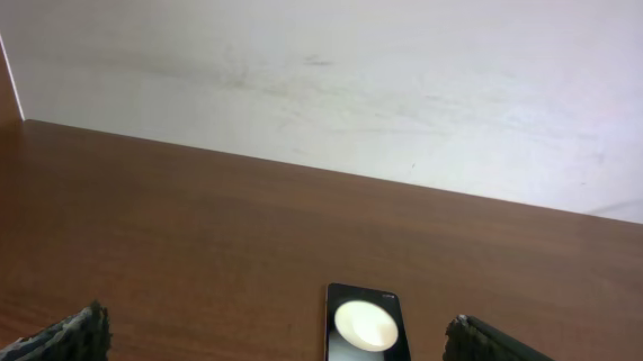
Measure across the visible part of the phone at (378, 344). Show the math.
Real size: about 7.1 cm
Edge pixels: (326, 344), (407, 344)
Apparent size = 407 - 326 = 81 px
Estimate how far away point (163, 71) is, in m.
0.593
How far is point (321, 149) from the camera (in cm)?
61.1
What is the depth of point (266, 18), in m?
0.531
